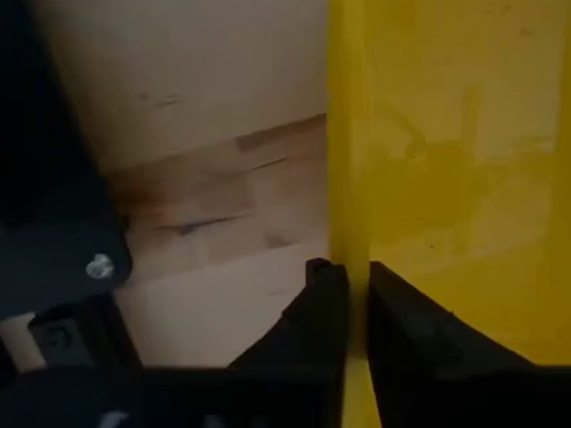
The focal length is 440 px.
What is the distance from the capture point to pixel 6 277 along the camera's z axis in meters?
0.165

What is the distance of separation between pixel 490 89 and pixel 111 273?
6.18 inches

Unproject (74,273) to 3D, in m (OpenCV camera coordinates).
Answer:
(-0.076, 0.022, 0.163)

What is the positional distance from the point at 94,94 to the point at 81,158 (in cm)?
3.2

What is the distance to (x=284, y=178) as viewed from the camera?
17.5 centimetres

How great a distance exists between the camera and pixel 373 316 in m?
0.087

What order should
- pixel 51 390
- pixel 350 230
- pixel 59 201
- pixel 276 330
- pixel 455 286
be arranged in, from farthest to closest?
1. pixel 455 286
2. pixel 59 201
3. pixel 350 230
4. pixel 276 330
5. pixel 51 390

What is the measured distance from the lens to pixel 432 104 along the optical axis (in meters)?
0.161

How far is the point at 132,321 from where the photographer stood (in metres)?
0.196

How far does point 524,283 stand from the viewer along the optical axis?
181 millimetres

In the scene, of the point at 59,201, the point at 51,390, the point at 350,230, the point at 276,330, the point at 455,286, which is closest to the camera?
the point at 51,390

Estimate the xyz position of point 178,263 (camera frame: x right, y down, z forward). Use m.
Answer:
(-0.045, 0.021, 0.188)

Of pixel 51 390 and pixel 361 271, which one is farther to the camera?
pixel 361 271

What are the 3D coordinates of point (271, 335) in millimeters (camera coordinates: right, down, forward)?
(-2, 19, 67)

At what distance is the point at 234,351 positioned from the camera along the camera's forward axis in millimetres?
199

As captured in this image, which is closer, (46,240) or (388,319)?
(388,319)

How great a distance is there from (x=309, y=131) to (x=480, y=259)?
0.293 ft

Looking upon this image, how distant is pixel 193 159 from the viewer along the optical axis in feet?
0.574

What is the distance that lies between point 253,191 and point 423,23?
0.295ft

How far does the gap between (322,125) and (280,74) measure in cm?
2.5

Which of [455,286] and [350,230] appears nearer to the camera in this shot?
[350,230]

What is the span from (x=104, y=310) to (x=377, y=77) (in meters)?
0.141

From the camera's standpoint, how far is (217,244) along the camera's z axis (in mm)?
185
